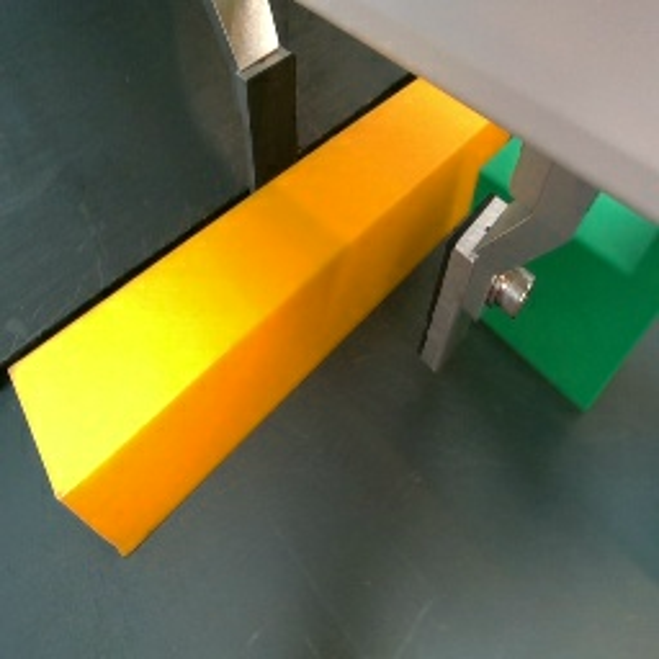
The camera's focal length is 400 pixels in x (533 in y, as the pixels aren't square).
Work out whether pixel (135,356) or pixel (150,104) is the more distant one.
pixel (150,104)

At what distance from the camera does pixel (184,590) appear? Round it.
about 12 cm

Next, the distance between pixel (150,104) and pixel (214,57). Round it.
about 3 cm

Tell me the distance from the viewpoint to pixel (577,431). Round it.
about 14 cm

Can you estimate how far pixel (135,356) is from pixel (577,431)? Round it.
about 14 cm

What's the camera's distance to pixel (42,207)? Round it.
about 15 cm

